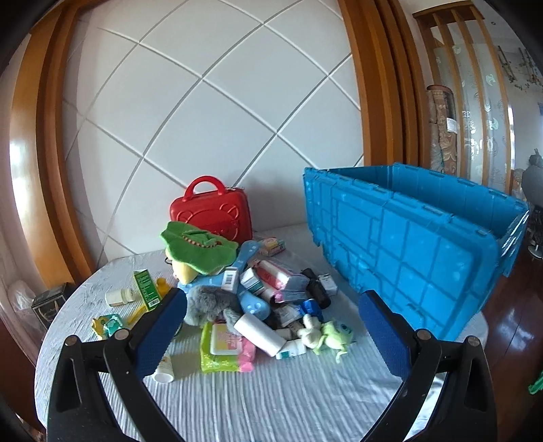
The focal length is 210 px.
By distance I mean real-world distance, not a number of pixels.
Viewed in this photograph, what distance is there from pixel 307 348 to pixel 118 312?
1.835ft

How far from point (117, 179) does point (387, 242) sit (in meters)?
0.996

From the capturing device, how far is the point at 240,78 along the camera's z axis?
709 mm

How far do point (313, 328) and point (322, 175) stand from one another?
0.366 metres

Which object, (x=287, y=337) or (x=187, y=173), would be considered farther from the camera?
(x=187, y=173)

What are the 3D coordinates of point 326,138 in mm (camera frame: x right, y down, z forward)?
(262, -432, 899)

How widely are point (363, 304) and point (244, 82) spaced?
92.6 cm

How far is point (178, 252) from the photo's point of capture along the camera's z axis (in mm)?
458

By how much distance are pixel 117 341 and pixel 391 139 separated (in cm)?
111.4

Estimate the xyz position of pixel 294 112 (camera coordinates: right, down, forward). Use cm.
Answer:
(10.3, -52.3, 82.0)

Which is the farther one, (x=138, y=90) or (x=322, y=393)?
(x=138, y=90)

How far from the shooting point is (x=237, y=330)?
380 mm

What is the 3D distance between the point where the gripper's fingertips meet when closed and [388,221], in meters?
0.244

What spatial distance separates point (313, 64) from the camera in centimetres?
74.4

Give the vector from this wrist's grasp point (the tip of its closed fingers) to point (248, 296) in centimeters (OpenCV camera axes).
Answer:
(-5.2, 11.9, 33.0)

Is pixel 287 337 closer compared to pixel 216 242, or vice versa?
pixel 287 337

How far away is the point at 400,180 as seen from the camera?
0.648 m

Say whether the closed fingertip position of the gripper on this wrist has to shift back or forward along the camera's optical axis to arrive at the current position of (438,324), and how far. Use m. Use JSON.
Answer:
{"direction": "forward", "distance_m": 0.067}

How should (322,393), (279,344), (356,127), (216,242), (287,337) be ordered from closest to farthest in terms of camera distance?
(322,393), (279,344), (287,337), (216,242), (356,127)

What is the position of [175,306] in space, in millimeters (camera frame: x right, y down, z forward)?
(-50, 40, 97)

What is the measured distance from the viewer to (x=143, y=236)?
84.5 cm

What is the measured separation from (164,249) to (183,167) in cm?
38.8

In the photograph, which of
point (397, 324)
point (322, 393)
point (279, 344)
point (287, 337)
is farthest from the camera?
point (287, 337)

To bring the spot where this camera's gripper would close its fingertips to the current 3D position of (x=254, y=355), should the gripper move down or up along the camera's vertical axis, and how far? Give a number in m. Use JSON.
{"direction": "down", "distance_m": 0.209}

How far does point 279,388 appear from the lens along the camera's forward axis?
29.7 centimetres

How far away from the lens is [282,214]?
98.2 centimetres

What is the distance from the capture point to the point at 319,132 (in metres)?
0.880
